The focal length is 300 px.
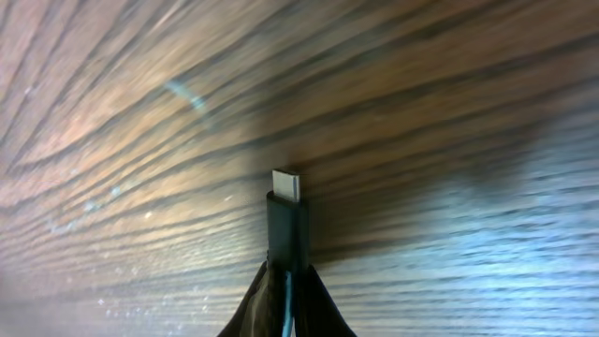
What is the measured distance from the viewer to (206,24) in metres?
0.068

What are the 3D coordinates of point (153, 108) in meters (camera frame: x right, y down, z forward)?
(-0.041, -0.017, 0.086)

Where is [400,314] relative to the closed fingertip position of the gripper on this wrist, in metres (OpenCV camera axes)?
(0.033, 0.012, 0.002)

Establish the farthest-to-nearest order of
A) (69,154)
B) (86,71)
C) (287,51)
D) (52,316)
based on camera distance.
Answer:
(52,316) → (69,154) → (86,71) → (287,51)

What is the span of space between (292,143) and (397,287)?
5.4 cm

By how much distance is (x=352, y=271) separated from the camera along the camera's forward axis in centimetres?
9.3

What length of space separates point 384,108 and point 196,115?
0.049 meters

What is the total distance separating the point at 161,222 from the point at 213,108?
0.059 meters

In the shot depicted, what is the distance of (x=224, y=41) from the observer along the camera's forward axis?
69 mm

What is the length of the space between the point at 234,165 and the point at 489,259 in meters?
0.071

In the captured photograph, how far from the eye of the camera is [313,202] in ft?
0.277

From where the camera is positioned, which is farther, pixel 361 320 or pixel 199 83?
pixel 361 320

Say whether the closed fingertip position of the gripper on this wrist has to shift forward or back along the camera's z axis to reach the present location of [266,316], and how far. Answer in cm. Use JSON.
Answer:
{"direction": "back", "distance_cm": 3.3}

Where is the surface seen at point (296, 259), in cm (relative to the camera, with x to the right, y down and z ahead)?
(0.0, 2.5, 8.3)

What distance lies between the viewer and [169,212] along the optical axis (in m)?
0.110

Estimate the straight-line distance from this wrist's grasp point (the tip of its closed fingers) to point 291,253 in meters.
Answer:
0.017

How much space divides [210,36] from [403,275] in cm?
8.2

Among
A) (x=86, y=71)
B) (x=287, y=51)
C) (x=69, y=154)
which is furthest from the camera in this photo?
(x=69, y=154)

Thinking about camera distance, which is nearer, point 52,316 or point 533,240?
point 533,240

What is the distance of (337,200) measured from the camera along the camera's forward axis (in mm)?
81

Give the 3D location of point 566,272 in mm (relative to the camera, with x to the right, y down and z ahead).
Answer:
(63, 25, 70)

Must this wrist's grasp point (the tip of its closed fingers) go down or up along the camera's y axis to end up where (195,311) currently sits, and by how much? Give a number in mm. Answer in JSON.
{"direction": "down", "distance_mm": 34}

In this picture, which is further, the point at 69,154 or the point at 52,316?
the point at 52,316

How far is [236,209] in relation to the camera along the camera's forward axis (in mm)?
96

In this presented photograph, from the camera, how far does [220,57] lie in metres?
0.071

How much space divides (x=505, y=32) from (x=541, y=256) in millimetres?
52

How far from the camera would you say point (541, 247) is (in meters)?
0.069
